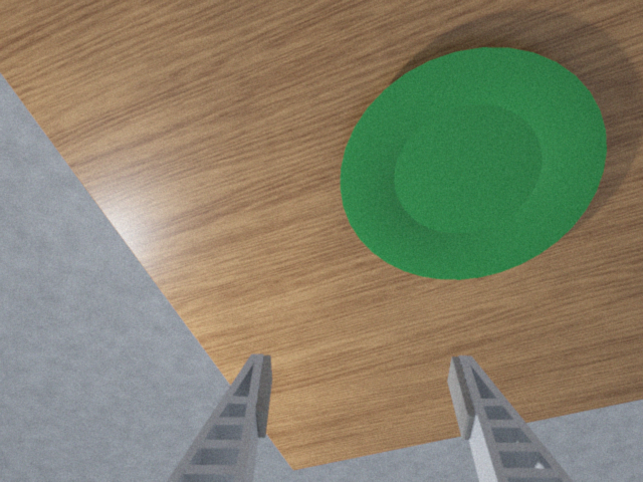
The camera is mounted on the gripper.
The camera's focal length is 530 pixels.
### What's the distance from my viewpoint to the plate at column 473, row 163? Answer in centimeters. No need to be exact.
Somewhere near 41 cm.

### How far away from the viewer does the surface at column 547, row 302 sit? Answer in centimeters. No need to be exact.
49 cm, roughly.

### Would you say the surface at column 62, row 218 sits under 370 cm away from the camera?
Yes.

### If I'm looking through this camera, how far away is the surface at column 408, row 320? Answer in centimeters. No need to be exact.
About 51 cm.

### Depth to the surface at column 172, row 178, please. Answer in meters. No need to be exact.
About 0.42 m from the camera.

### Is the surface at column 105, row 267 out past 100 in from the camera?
No.

